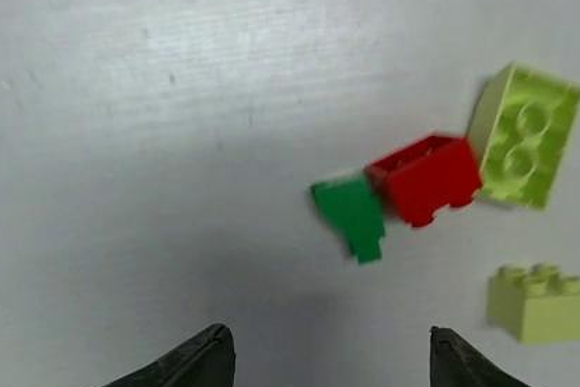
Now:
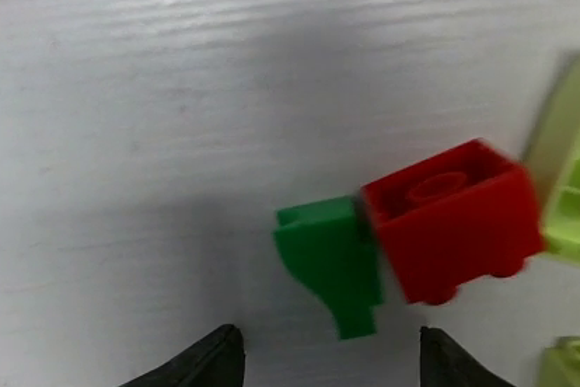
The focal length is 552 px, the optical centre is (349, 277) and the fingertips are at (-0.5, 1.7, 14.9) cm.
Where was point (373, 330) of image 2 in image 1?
[380, 256]
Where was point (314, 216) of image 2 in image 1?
[339, 181]
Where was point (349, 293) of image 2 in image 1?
[364, 230]
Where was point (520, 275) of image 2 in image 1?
[470, 207]
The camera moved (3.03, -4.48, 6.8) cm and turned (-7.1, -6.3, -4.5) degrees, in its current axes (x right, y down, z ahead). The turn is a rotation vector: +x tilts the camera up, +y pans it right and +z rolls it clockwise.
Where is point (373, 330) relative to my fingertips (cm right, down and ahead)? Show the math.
In image 1: (380, 256)
Lens distortion: small
With the camera's turn undone = (380, 256) rotated by (7.1, 6.3, 4.5) degrees = (447, 191)
Parallax in y = 191 - 330 = -139 px
Pixels from centre = 191 - 277 = -86 px
Depth = (focal length · move down - pixels from centre · move ahead) / parallax = (552 · (-4.48) - (-86) · 6.8) / (-139) = (-2472.96 - (-584.8)) / (-139) = -1888.16 / (-139) = 13.6 cm
Right of the camera = (x - centre x) · depth / focal length = (373 - 349) · 13.6 / 552 = 0.6 cm
Down from the camera = (y - centre y) · depth / focal length = (330 - 277) · 13.6 / 552 = 1.3 cm
From the fingertips = (right, down, depth) - fingertips = (0.6, 1.3, 13.6) - (-0.5, 1.7, 14.9) = (1.1, -0.4, -1.3) cm
Between the fingers? maybe
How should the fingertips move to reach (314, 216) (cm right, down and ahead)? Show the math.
In image 1: (339, 181)
Lens distortion: small
With the camera's turn undone = (339, 181) rotated by (7.1, 6.3, 4.5) degrees = (411, 110)
Parallax in y = 110 - 216 = -106 px
Pixels from centre = 110 - 277 = -167 px
Depth = (focal length · move down - pixels from centre · move ahead) / parallax = (552 · (-4.48) - (-167) · 6.8) / (-106) = (-2472.96 - (-1135.6)) / (-106) = -1337.36 / (-106) = 12.6 cm
Right of the camera = (x - centre x) · depth / focal length = (314 - 349) · 12.6 / 552 = -0.8 cm
Down from the camera = (y - centre y) · depth / focal length = (216 - 277) · 12.6 / 552 = -1.4 cm
From the fingertips = (right, down, depth) - fingertips = (-0.8, -1.4, 12.6) - (-0.5, 1.7, 14.9) = (-0.3, -3.1, -2.3) cm
Between the fingers? no
